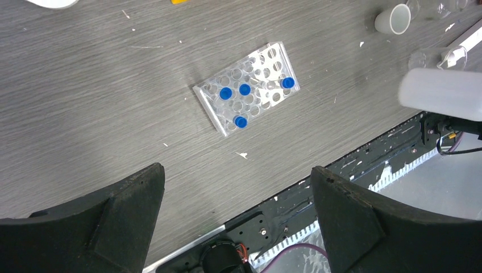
The white squeeze bottle is the target; the vertical direction the tiny white cup needs to travel in the image is down.
Vertical direction in the photo, the tiny white cup to the small blue-capped vial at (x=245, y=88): down.
Which way the small blue-capped vial moves to reach the white squeeze bottle, left or right in the image: right.
Relative to the tiny white cup, the small blue-capped vial is on the left in the image.
